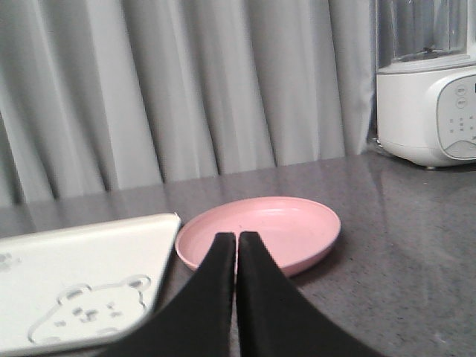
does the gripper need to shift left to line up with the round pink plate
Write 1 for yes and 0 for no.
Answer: 0
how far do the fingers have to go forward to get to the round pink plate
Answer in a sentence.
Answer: Only counting the approach direction, the round pink plate is forward of the fingertip plane by 317 millimeters.
